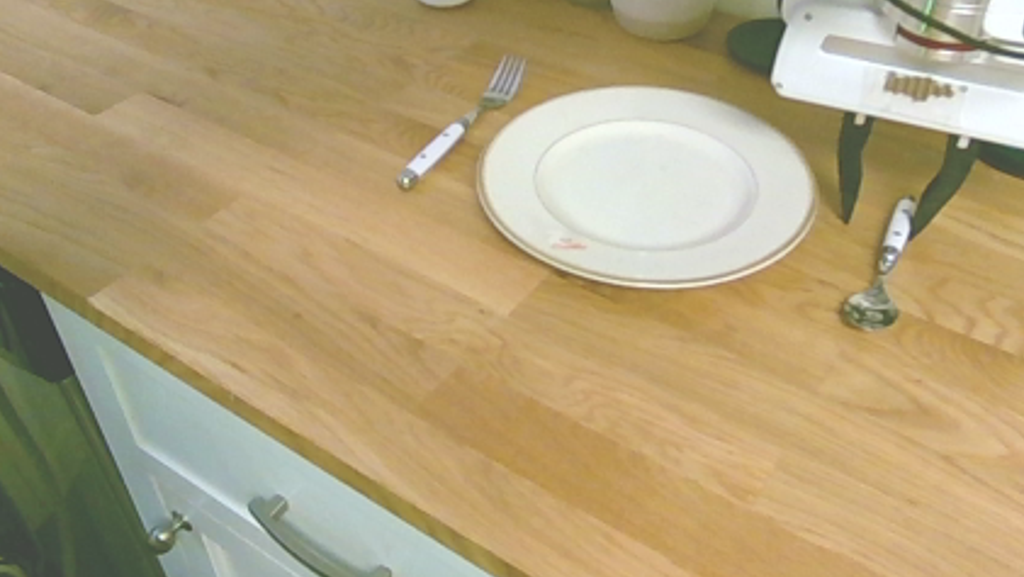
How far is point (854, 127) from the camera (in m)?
0.654
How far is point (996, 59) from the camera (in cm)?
57.8
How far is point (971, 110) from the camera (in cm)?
60.4
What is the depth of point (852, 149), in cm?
66.5
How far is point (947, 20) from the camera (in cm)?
55.4
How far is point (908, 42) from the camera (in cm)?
58.8
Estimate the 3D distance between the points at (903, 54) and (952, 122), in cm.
5.6
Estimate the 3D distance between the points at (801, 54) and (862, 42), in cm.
4.0
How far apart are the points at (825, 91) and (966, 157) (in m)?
0.102
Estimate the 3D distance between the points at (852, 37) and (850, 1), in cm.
2.4
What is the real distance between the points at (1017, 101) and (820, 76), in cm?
12.0
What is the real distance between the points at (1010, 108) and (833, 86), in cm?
10.8
